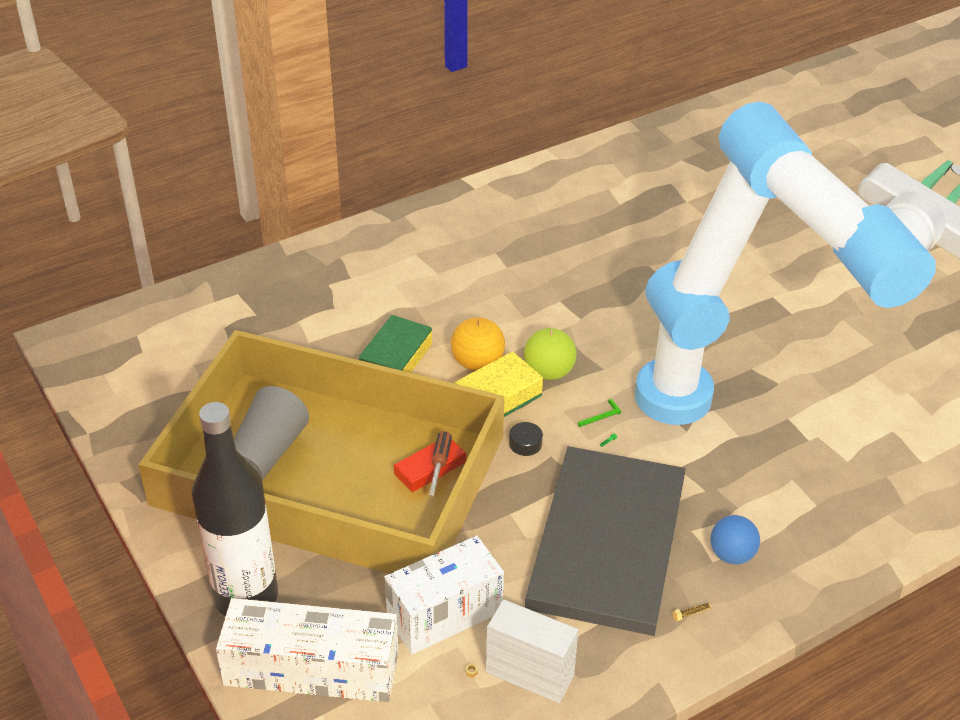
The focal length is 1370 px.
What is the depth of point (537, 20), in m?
4.01
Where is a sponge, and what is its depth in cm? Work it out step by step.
Pixel: (507, 381)
Endpoints: (489, 363), (514, 410)
Size in the image = √((514 - 489)² + (410 - 363)²) = 53 px
True size ≈ 7.4 cm
Distance = focal length · true size / size in the image = 1370 · 7.4 / 53 = 191.3 cm
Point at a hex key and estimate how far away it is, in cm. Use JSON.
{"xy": [602, 415], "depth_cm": 181.6}
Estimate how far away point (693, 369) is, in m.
1.77
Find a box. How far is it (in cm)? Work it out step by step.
Pixel: (444, 593)
Endpoints: (397, 615), (500, 567)
Size in the image = √((500 - 397)² + (615 - 567)²) = 114 px
True size ≈ 12.6 cm
Distance = focal length · true size / size in the image = 1370 · 12.6 / 114 = 151.4 cm
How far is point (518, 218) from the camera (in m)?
2.14
